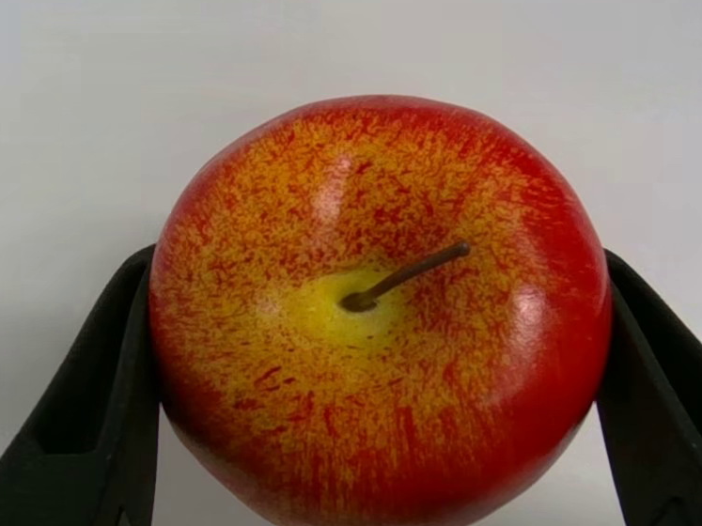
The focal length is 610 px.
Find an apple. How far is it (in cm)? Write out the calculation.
Pixel: (382, 279)
Endpoints: (157, 356), (607, 281)
Size in pixels = sqrt((607 - 157)^2 + (356 - 281)^2) = 456 px
Physical size ≈ 6.9 cm
Depth = focal length * physical size / size in pixels = 610 * 6.9 / 456 = 9.2 cm
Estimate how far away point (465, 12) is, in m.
0.22
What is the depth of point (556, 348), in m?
0.08
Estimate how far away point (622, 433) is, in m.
0.09
